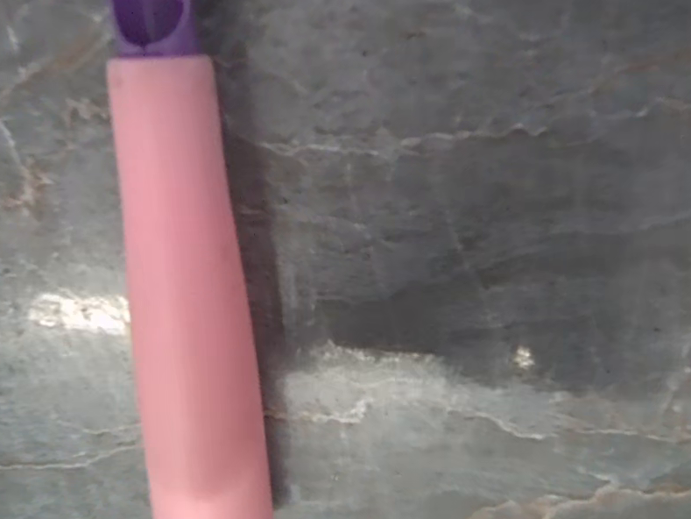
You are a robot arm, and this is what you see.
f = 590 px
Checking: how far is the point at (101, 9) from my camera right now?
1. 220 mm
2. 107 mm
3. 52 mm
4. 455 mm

2

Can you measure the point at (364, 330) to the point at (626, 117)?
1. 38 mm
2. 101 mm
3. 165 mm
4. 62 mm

4

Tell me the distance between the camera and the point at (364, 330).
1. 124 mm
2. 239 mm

1

